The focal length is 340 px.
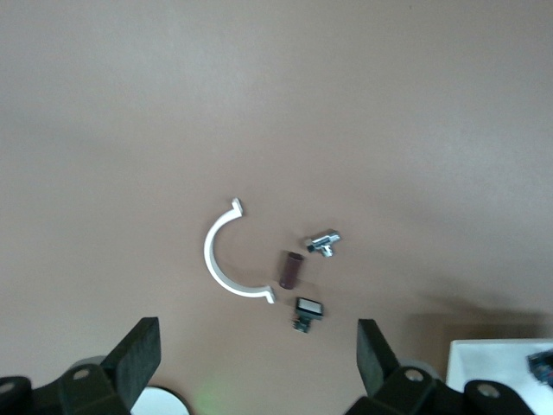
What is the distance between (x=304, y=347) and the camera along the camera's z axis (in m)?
0.66

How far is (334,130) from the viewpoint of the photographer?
55.2 centimetres

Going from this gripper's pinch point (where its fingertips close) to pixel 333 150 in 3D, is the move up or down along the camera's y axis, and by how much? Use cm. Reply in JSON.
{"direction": "up", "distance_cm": 16.4}

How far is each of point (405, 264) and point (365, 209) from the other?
5.03 inches

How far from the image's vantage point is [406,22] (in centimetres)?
50.6

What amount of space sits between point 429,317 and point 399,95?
1.330 ft

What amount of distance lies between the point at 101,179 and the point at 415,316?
0.63 m

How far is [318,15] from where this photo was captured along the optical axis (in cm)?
51.1

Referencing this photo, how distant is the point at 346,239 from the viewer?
59.7cm

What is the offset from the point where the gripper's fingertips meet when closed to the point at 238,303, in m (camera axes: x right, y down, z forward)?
(-0.067, 0.116, 0.479)

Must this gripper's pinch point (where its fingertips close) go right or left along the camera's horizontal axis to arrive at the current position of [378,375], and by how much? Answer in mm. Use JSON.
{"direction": "right", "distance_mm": 45}

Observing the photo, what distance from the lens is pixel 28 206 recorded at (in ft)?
2.04

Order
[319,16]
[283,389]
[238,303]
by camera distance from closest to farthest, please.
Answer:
[319,16] → [238,303] → [283,389]

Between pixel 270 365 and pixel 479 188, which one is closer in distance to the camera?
pixel 479 188

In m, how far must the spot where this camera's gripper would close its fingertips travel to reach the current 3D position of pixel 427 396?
0.09

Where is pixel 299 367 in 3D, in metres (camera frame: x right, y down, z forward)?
(0.040, 0.313, 0.669)

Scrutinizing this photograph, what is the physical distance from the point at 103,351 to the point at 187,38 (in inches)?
24.75

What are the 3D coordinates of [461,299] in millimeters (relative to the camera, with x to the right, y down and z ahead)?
(336, 163, 612)

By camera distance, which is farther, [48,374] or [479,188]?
[48,374]

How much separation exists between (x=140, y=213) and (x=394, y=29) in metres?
0.52

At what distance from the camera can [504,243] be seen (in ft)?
1.91

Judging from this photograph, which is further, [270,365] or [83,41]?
[270,365]

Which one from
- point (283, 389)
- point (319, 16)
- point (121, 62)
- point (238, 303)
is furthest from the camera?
point (283, 389)

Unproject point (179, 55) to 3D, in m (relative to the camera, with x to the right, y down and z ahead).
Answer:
(-0.162, -0.251, 0.538)

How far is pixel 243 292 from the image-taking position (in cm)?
61.5

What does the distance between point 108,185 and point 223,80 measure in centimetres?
27.9

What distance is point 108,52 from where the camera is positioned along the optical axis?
54.4 centimetres
